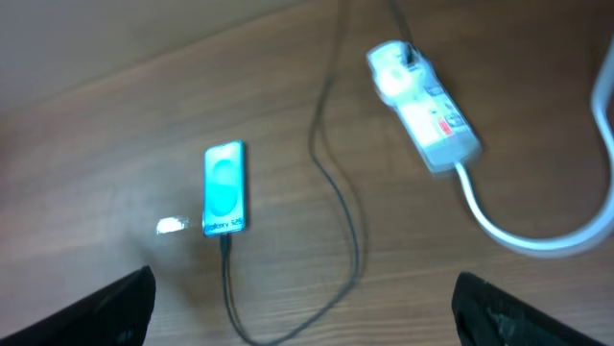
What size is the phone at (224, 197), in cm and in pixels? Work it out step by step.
True size: about 14.4 cm
Opposite edges: (224, 144), (224, 233)
Size in pixels = 233 - 144 = 89 px
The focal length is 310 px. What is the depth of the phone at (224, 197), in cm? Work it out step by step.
Depth = focal length * true size / size in pixels = 310 * 14.4 / 89 = 50.2 cm
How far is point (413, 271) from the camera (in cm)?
36.7
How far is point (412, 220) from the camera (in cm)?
38.8
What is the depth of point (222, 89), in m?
0.567
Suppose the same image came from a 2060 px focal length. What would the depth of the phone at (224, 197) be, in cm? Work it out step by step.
Depth = focal length * true size / size in pixels = 2060 * 14.4 / 89 = 333.3 cm
